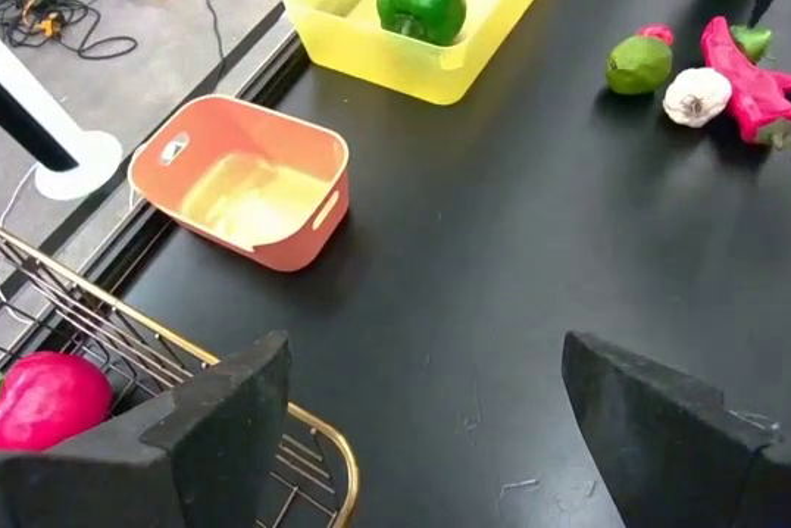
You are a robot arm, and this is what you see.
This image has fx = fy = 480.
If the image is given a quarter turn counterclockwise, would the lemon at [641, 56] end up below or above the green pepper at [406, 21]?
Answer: above
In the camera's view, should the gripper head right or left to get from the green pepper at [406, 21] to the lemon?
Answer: right
